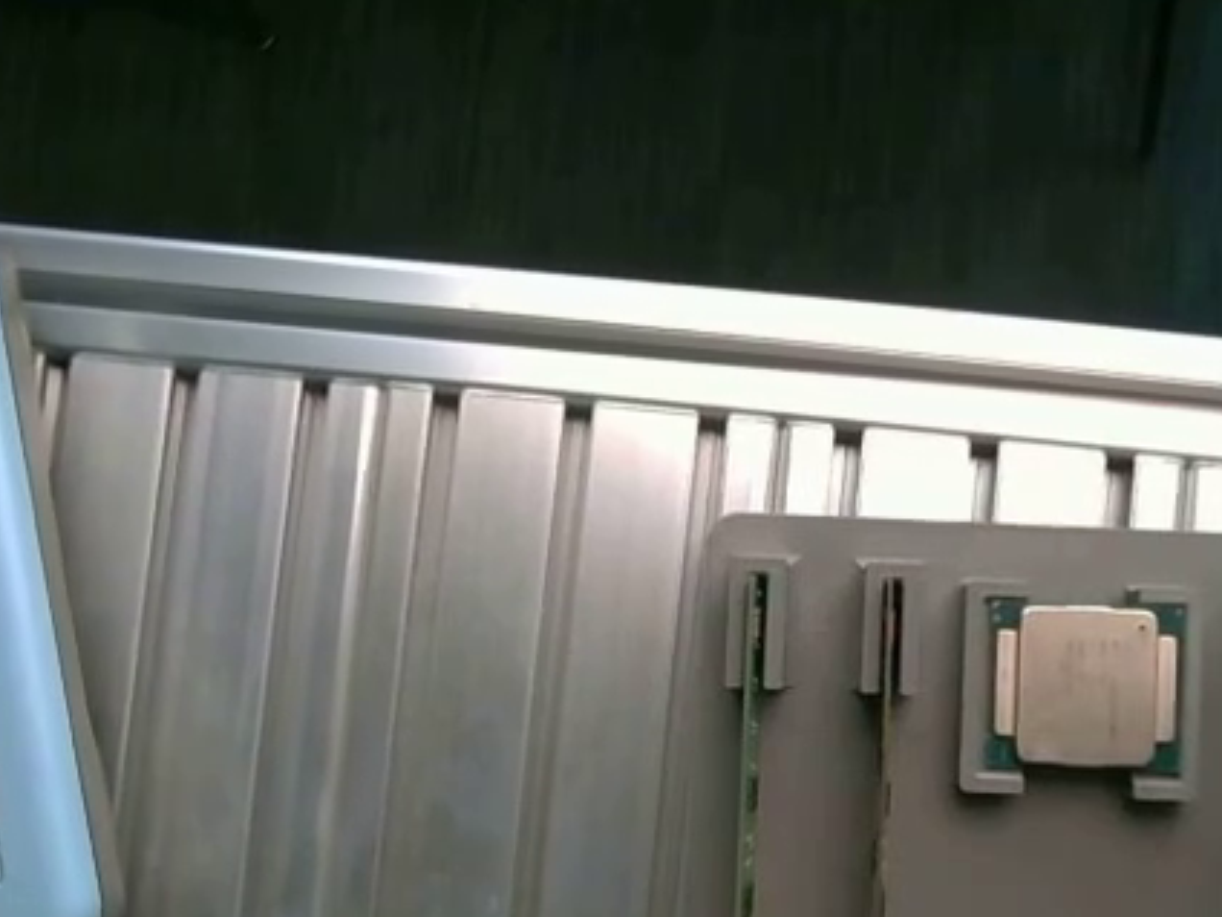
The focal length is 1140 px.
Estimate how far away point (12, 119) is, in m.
1.211
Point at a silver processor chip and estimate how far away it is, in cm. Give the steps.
Pixel: (1085, 658)
Opposite edges: (1087, 607), (1087, 765)
Apparent span = 765 - 607 = 158 px
Real span ≈ 4.3 cm
Distance = focal length * real span / apparent span = 1140 * 4.3 / 158 = 31.0 cm
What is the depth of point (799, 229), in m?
1.204
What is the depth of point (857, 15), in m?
1.222
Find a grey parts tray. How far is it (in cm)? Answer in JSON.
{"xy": [1079, 904], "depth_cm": 31.9}
